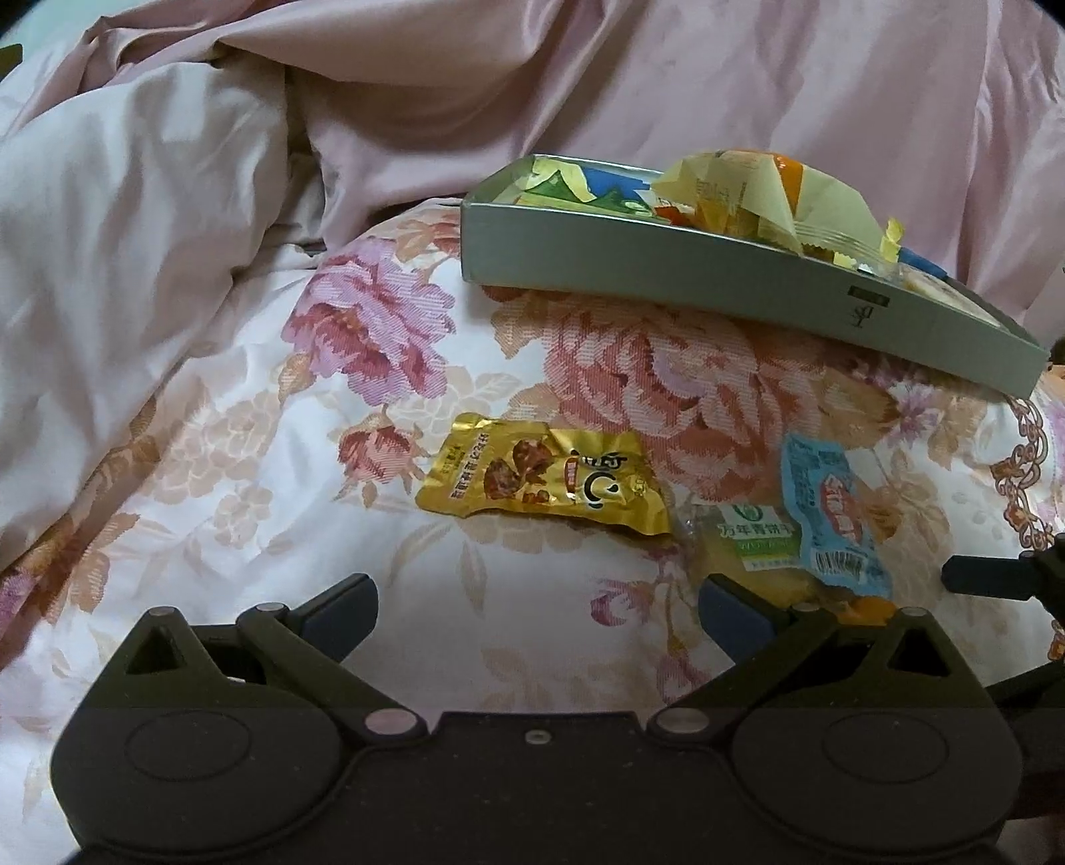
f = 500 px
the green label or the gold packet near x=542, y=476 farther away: the gold packet
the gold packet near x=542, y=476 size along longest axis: 9.8 centimeters
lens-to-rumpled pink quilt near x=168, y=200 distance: 17.4 centimeters
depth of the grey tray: 18.8 centimeters
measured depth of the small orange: 15.4 centimeters
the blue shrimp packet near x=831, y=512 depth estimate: 18.7 centimeters
